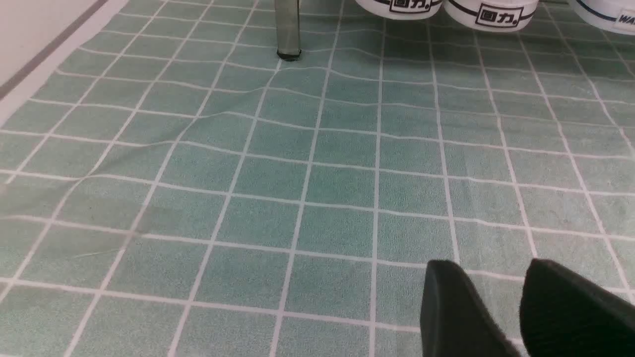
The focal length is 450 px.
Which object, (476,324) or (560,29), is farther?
(560,29)

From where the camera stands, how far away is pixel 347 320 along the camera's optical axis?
0.20 m

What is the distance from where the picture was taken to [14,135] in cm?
27.2

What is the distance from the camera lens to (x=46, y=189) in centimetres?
24.2

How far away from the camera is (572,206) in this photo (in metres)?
0.26

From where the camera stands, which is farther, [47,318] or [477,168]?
[477,168]

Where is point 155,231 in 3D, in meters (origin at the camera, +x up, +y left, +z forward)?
(-0.024, 0.084, 0.227)

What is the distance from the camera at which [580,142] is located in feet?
1.00

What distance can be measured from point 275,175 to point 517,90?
0.695 feet

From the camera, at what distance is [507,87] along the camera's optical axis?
35.6 cm

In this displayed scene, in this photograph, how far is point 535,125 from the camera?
31.8 centimetres

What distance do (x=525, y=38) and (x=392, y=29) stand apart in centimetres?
12.3

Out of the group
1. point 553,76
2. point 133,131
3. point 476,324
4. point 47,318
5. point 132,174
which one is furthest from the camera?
point 553,76

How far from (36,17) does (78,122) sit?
18.9cm

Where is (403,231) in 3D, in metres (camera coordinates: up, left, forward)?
(-0.025, -0.044, 0.238)

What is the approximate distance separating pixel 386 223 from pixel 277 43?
0.22 metres

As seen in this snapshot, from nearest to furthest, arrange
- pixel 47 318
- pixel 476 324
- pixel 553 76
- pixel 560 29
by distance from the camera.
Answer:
pixel 476 324 < pixel 47 318 < pixel 553 76 < pixel 560 29

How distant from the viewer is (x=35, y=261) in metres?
0.21

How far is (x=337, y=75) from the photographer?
0.36 meters

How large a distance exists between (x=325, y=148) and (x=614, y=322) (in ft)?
0.69

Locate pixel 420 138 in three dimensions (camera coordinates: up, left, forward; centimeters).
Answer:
(3.1, -6.7, 30.1)

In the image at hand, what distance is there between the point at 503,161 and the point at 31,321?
26.7 cm

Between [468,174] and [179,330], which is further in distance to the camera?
[468,174]
